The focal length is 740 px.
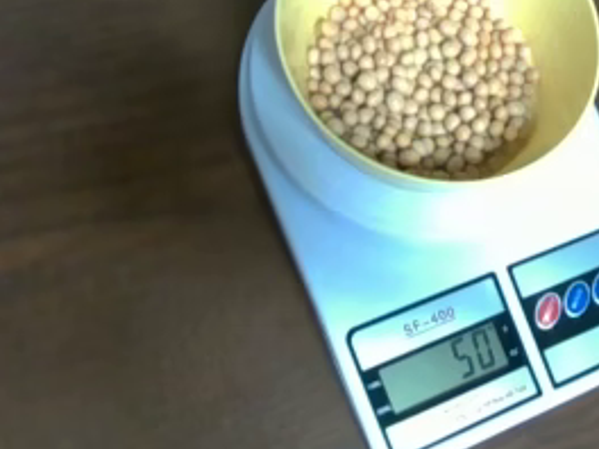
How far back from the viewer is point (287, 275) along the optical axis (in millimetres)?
319

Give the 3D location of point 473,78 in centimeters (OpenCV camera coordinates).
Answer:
(7.0, -5.9, 29.3)

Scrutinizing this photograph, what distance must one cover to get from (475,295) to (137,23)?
191 millimetres

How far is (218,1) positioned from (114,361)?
0.167 m

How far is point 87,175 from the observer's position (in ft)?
1.080

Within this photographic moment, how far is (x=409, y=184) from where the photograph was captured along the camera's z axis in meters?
0.255

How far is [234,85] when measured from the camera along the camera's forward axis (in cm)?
34.3

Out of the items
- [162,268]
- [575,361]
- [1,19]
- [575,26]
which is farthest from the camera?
[1,19]

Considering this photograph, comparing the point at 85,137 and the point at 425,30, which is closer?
the point at 425,30

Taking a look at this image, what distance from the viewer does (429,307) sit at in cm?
29.4

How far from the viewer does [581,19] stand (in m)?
0.269

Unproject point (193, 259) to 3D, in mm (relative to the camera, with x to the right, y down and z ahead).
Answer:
(-41, 15, 320)

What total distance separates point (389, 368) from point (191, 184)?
11.5cm

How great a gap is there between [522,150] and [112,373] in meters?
0.183

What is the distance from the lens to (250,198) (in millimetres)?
328

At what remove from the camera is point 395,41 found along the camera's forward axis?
295mm

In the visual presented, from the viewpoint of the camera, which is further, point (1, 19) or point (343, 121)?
point (1, 19)

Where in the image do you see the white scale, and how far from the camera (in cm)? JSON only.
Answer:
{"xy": [448, 261], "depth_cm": 29.7}
